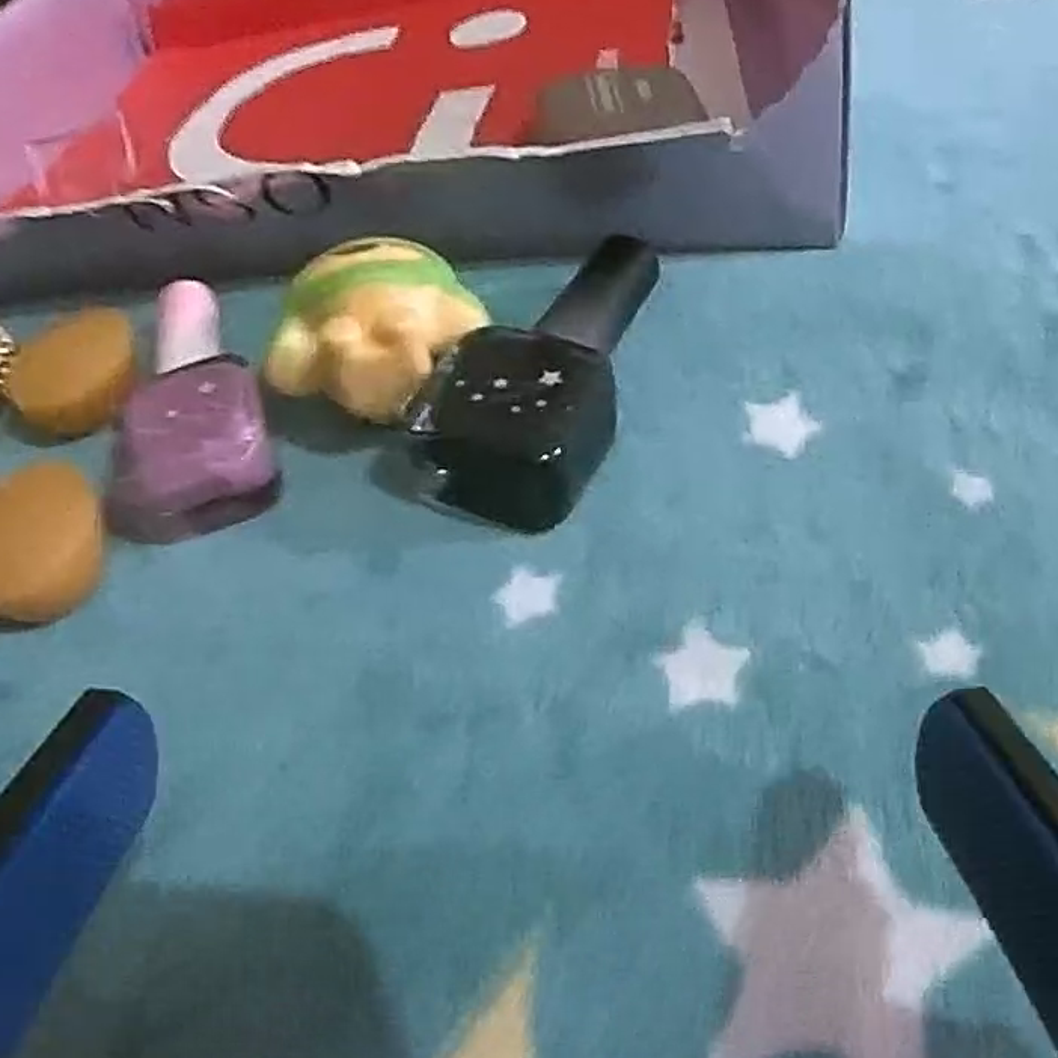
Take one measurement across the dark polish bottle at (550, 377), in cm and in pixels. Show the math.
Actual size ~ 3.3 cm
Opposite edges: (476, 332), (617, 419)
Size in the image = sqrt((617 - 476)**2 + (419 - 332)**2) = 166 px
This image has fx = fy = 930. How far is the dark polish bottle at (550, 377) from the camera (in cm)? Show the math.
Depth = focal length * actual size / size in the image = 930 * 3.3 / 166 = 18.5 cm
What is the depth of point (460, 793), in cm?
13.9
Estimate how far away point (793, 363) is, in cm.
19.7
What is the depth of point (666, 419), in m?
0.191
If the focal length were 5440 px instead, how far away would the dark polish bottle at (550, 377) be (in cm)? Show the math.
Depth = focal length * actual size / size in the image = 5440 * 3.3 / 166 = 108.1 cm
